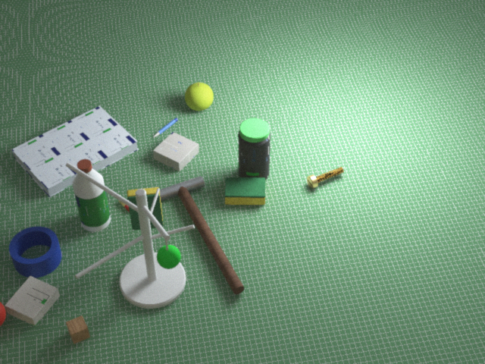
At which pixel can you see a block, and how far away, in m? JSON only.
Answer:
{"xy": [77, 329], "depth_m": 1.553}

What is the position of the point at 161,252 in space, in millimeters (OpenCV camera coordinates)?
(-141, 124, 1395)

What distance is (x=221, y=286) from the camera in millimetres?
1665

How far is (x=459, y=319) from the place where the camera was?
63.30 inches

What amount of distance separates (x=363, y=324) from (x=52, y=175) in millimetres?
787

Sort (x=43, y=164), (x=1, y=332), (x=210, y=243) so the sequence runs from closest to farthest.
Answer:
(x=1, y=332) → (x=210, y=243) → (x=43, y=164)

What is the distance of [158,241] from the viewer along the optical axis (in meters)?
1.749

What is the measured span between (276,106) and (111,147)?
0.442 meters

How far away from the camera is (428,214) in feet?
5.913

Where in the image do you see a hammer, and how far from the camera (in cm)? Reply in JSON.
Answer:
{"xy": [203, 227], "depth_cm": 174.2}

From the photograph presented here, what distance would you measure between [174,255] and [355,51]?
105.2cm

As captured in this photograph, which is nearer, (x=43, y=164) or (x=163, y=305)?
(x=163, y=305)

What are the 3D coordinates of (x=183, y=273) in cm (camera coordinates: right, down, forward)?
(-12.5, 19.1, 167.1)

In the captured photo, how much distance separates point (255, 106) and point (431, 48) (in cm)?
55.0

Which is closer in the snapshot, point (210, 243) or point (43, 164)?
point (210, 243)

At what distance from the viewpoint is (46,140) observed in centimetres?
192.9

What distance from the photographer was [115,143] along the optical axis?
75.66 inches

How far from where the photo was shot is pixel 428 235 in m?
1.759

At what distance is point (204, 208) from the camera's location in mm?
1816
